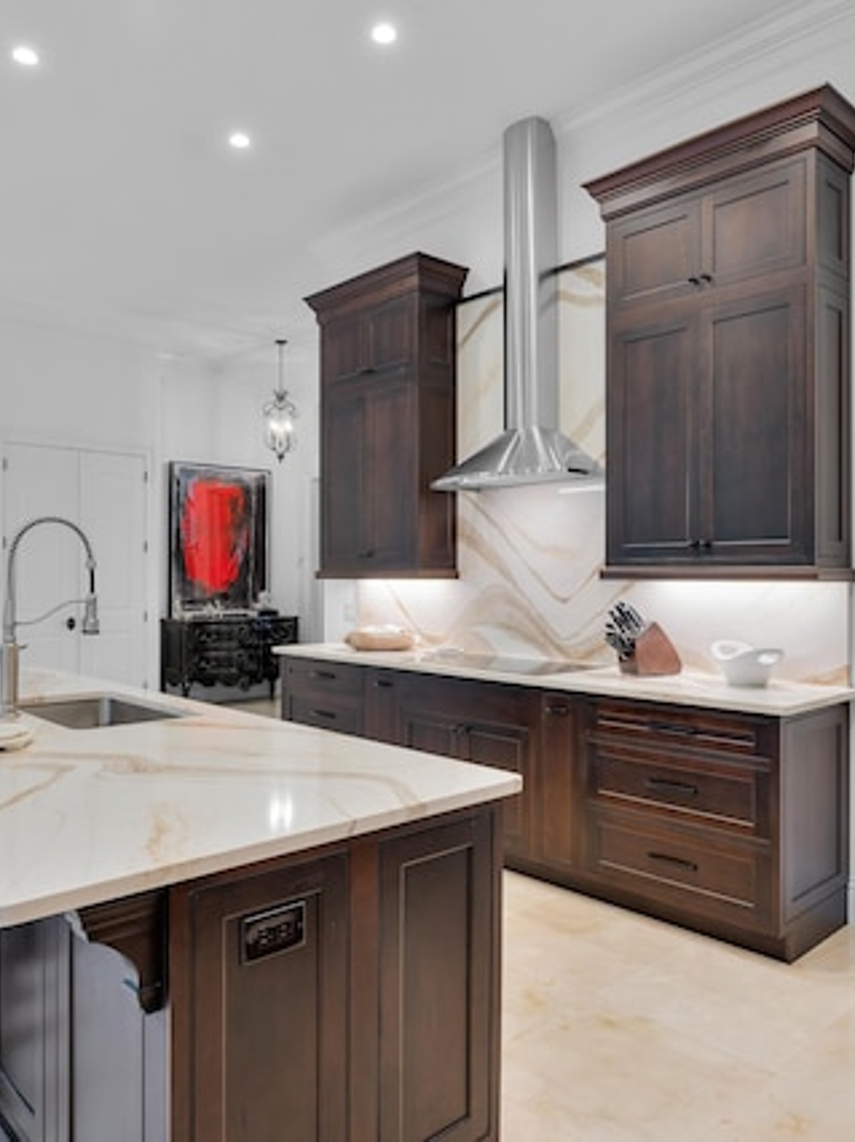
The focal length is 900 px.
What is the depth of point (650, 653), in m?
3.61
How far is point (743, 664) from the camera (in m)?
3.26
